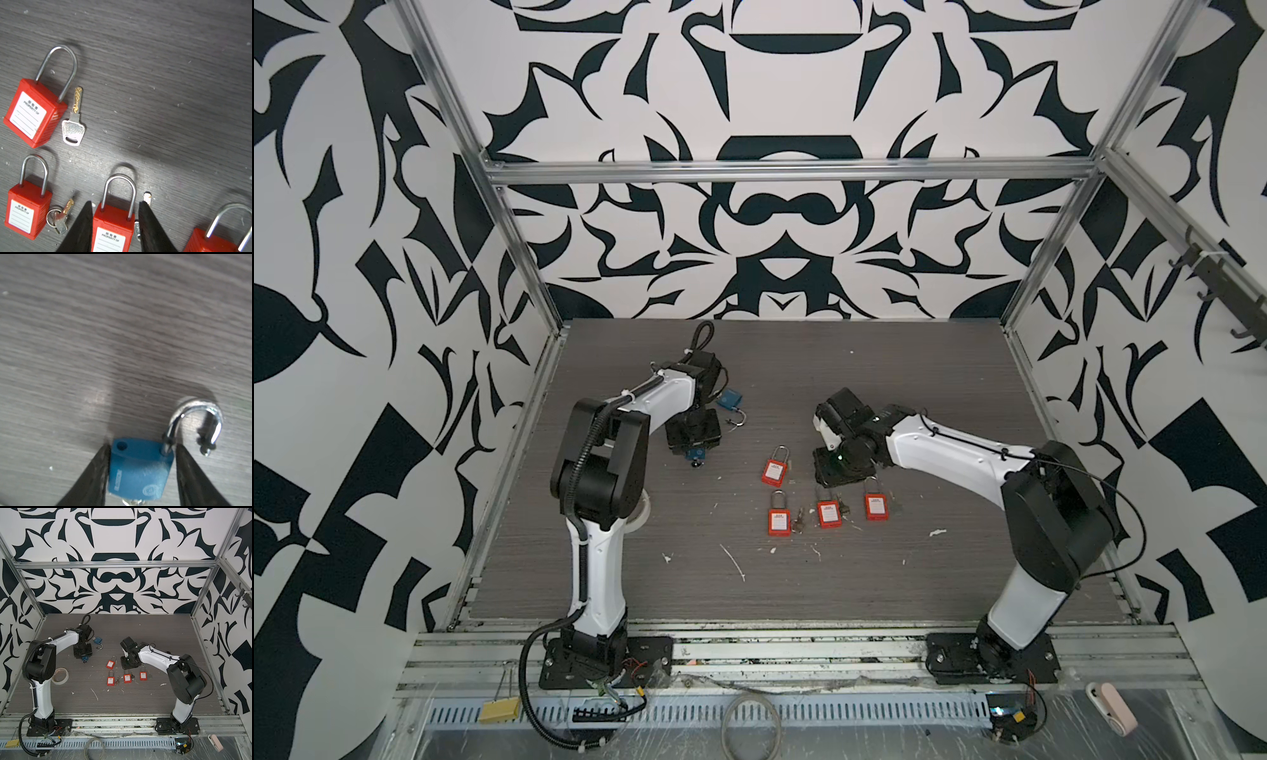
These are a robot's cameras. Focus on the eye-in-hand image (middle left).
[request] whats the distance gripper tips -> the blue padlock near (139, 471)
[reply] about 13 mm
